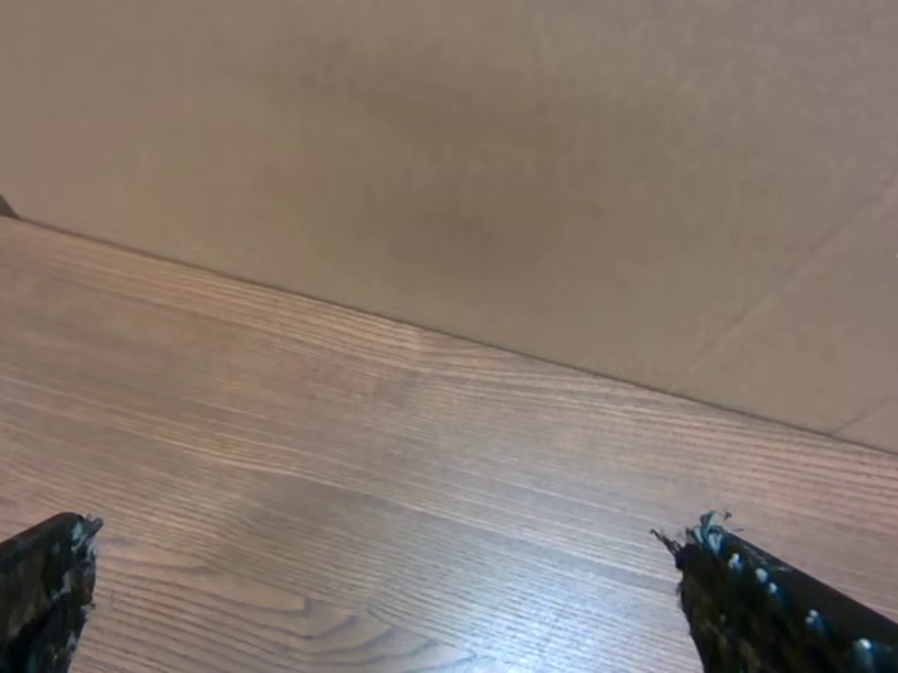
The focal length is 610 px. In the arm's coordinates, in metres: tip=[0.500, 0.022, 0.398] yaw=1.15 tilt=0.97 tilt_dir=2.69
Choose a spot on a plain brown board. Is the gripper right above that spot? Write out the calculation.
Plain brown board: at (541, 176)
Where the gripper would land: (364, 649)
Offset right in the picture ≈ 0.100 m
Offset up in the picture ≈ 0.259 m
Picture right, in the arm's axes = (cos(yaw), sin(yaw)) = (cos(1.15), sin(1.15)) = (0.408, 0.913)
Picture up, in the arm's axes = (-sin(yaw), cos(yaw)) = (-0.913, 0.408)
Move = offset right * picture right + offset up * picture up = 0.100 * (0.408, 0.913) + 0.259 * (-0.913, 0.408) = (-0.196, 0.197) m
Target = tip + move = (0.500, 0.022) + (-0.196, 0.197) = (0.304, 0.219) m
Distance to move = sqrt((-0.196)^2 + 0.197^2) = 0.278 m
Lined up (within 0.02 m)? 0.278 >= 0.02, so no
